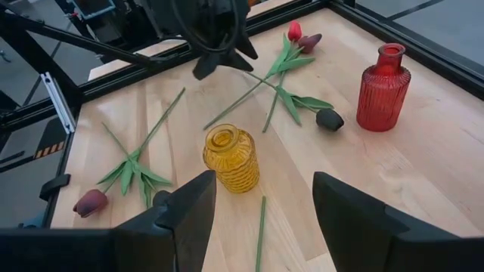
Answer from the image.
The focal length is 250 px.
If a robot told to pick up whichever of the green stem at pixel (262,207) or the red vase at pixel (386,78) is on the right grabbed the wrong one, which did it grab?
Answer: the green stem
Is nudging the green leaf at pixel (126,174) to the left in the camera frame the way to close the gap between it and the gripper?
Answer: no
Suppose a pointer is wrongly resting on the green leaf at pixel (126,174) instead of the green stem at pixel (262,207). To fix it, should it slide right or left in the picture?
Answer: right
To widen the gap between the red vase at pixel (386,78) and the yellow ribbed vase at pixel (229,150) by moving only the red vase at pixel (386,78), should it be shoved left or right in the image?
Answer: right
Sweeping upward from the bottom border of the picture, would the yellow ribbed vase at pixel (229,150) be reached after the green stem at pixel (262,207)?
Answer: yes
